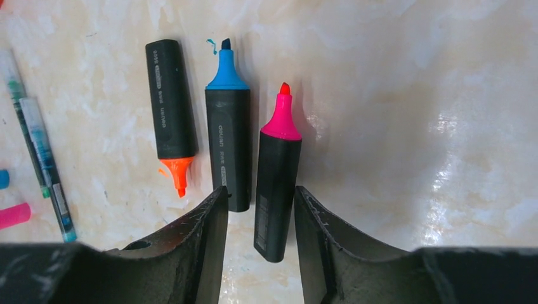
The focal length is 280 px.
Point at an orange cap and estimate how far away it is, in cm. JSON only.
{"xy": [178, 164], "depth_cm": 17.7}
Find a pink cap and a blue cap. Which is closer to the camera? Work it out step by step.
Pink cap: pixel (16, 215), depth ~ 28.7 cm
Blue cap: pixel (226, 80), depth ~ 15.0 cm
Compare the depths: 15.0 < 28.7
Closer to the camera: blue cap
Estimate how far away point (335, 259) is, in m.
0.06
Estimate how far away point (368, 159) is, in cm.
14.1
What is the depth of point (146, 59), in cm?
18.8
